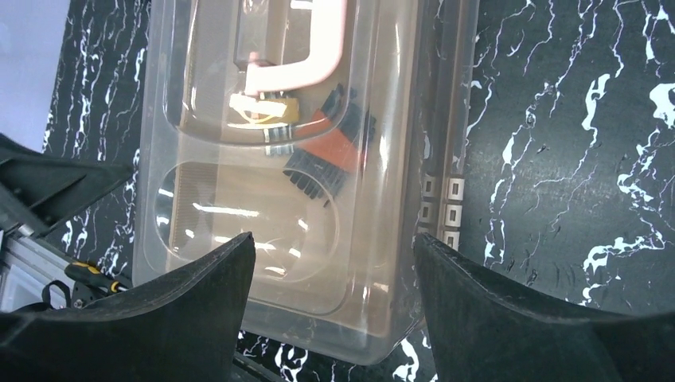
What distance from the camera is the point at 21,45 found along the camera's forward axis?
584mm

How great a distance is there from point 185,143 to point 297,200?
0.09m

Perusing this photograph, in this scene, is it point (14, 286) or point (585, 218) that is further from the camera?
point (14, 286)

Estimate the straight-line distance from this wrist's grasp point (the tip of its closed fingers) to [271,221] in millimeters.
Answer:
65

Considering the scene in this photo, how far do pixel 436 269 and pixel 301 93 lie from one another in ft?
0.41

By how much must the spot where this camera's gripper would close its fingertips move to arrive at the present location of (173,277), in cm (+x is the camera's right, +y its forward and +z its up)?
(-3.7, -5.7, -0.5)

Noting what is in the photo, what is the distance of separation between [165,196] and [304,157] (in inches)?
4.17

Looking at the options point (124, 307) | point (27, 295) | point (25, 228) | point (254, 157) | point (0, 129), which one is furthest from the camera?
point (27, 295)

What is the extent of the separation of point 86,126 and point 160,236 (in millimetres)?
490

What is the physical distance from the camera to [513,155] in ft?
1.12

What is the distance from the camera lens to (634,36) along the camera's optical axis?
30.5 cm

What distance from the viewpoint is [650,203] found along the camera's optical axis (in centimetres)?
29.9

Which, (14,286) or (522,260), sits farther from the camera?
(14,286)

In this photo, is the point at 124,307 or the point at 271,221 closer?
the point at 124,307

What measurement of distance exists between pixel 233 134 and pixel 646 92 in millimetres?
353

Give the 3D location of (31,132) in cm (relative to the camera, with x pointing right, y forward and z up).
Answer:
(-56.8, 63.2, 11.5)

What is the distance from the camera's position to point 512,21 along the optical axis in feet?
1.12

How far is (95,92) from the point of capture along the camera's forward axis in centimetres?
57.7

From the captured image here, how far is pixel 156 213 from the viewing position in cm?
23.4

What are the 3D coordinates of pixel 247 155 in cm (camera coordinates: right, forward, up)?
(-5.5, 20.8, 2.3)

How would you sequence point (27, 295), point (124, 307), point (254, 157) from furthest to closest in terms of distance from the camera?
point (27, 295) > point (254, 157) > point (124, 307)

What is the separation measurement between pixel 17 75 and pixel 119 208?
31.1 cm

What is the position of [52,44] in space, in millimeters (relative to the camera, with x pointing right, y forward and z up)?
(-516, 616, 270)

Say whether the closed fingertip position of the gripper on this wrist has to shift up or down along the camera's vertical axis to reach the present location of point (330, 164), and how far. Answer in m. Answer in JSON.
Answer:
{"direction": "up", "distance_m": 0.034}

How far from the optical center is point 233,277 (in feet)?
0.39

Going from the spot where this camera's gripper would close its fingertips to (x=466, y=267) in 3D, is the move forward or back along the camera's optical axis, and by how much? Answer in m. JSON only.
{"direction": "back", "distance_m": 0.048}

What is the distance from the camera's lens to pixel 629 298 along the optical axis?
0.999 ft
